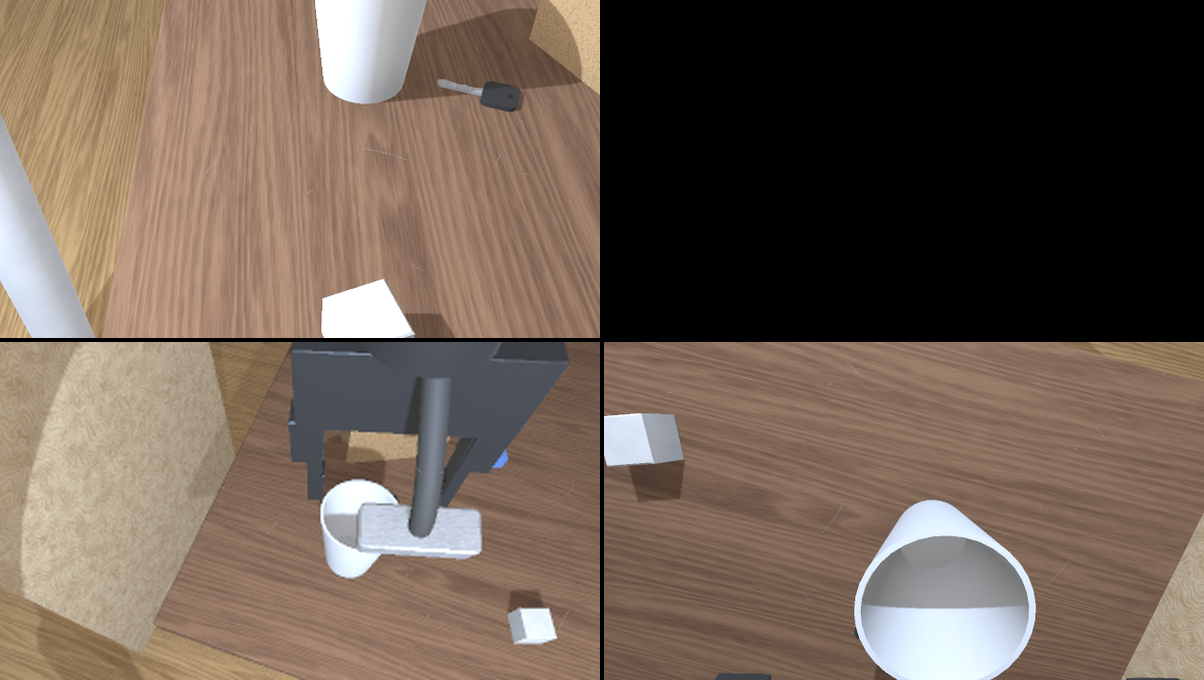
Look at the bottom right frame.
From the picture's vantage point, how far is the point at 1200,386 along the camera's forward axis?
23.2cm

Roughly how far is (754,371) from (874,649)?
204 mm

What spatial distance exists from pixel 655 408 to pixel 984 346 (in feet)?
0.793

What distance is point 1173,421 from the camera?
0.238 m

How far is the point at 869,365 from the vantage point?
0.771 feet

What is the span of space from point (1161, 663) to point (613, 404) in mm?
856

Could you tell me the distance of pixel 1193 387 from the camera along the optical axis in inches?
9.14

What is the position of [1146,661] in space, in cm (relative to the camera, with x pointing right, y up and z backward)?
(46.8, -28.9, -64.9)

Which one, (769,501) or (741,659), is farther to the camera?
(741,659)

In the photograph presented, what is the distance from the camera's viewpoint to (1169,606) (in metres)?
0.628

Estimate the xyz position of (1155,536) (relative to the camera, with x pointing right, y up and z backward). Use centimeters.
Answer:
(19.4, -2.0, -25.9)

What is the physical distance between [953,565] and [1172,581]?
60.7 centimetres

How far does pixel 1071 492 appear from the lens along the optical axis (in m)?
0.252

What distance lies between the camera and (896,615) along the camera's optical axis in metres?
0.198

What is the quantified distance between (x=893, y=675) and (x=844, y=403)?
179mm

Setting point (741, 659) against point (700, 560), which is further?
point (741, 659)

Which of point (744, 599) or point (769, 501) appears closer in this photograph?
point (769, 501)

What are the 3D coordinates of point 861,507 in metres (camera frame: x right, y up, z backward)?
(-0.033, 0.003, -0.261)

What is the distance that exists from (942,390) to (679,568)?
0.835 ft

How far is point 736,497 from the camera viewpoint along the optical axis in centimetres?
26.2

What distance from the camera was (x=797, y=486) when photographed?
0.258m
